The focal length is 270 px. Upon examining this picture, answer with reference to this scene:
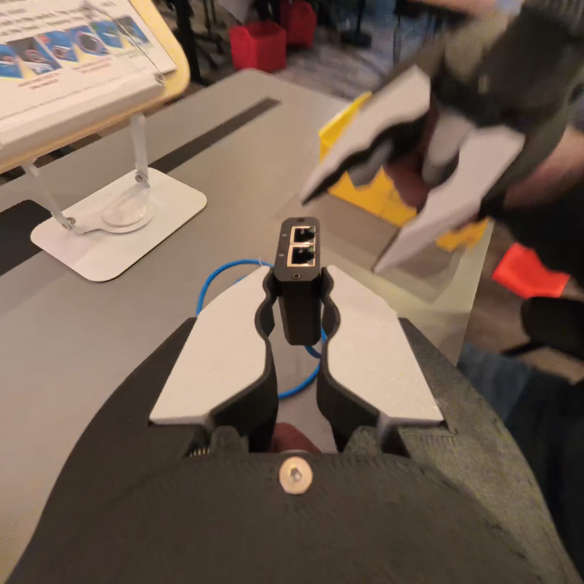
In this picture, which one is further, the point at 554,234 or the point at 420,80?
the point at 554,234

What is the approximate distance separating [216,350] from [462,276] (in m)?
0.452

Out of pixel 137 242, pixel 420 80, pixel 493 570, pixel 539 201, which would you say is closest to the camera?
pixel 493 570

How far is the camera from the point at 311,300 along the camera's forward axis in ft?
0.411

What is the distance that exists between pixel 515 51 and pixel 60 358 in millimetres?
476

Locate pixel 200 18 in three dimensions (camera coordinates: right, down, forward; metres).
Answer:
(-1.095, -3.261, 3.186)

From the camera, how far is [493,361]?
0.378m

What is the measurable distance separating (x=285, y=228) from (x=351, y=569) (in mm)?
127

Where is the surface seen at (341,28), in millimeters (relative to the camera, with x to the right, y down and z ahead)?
(586, -3104, 3115)

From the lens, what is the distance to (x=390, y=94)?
0.526ft

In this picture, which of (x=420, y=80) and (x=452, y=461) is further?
(x=420, y=80)

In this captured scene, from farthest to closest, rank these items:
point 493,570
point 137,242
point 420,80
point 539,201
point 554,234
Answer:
point 137,242
point 554,234
point 539,201
point 420,80
point 493,570

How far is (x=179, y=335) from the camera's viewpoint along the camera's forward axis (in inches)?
3.39

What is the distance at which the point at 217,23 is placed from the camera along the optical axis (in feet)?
9.868

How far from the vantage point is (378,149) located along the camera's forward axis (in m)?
0.174

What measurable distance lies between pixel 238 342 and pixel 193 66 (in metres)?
2.893

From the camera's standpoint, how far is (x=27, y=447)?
26.6cm

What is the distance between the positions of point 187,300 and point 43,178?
1.246 feet

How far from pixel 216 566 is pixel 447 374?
0.065 metres

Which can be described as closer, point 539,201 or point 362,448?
point 362,448

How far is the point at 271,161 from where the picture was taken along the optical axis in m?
0.552

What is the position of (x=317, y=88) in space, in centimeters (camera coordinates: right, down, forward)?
(22.9, -181.8, 237.1)

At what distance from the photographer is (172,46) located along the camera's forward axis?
354 mm
